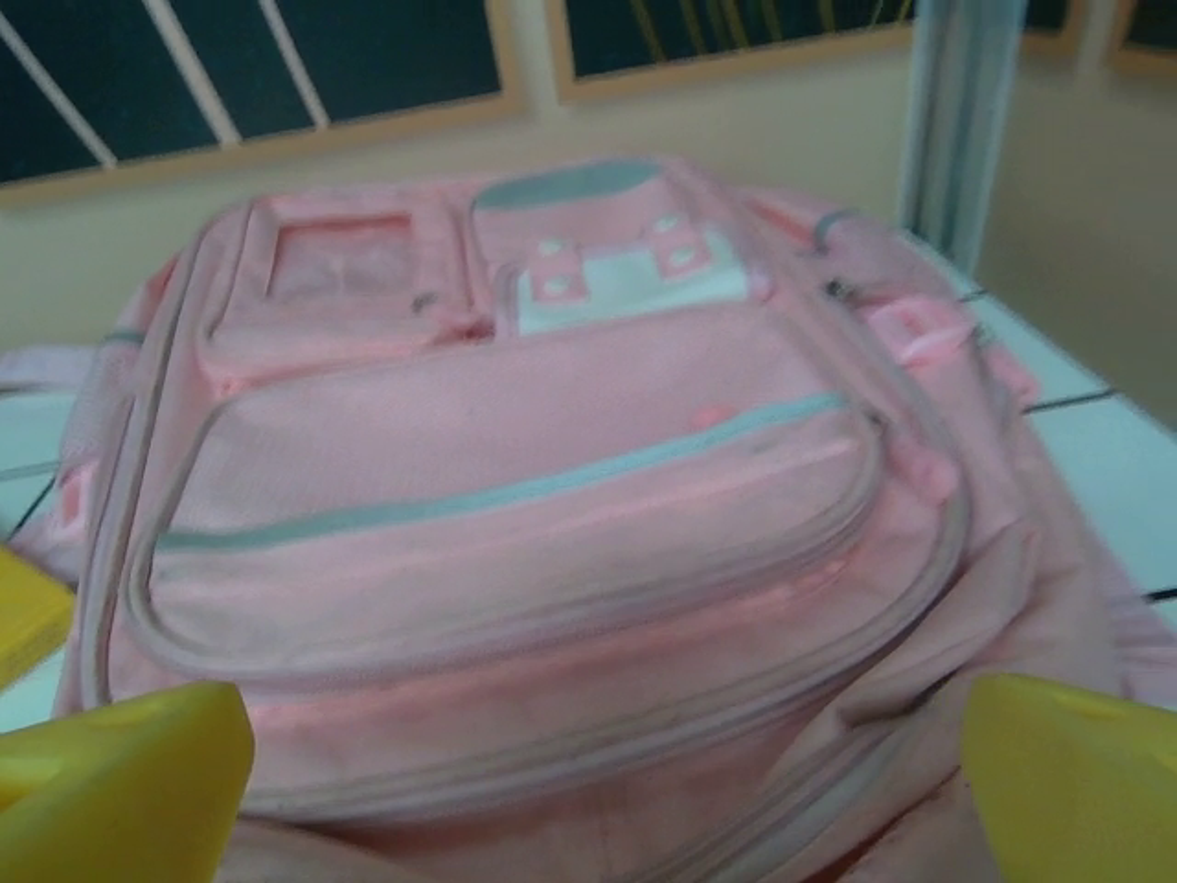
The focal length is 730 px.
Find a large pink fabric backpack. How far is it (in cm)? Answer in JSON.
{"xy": [607, 506], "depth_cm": 21.2}
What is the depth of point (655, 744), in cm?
16.5
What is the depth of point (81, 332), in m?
0.47
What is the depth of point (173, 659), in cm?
18.5
